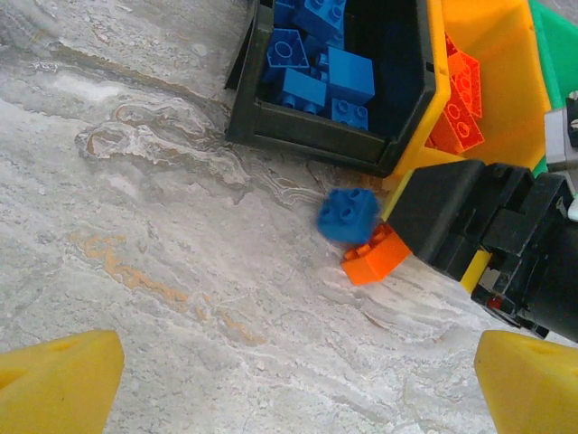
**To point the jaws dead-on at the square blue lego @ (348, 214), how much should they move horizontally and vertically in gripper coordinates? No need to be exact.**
Move 1 inch right and 1 inch down.

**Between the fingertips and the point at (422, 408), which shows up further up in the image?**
In the image, the fingertips appear further up.

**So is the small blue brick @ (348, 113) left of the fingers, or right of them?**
Right.

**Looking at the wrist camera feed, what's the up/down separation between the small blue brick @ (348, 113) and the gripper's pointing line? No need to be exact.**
Up: 1 inch.

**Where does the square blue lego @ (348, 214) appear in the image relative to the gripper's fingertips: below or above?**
In the image, the square blue lego @ (348, 214) is above the gripper's fingertips.

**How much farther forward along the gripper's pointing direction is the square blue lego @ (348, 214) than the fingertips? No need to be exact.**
5 inches.

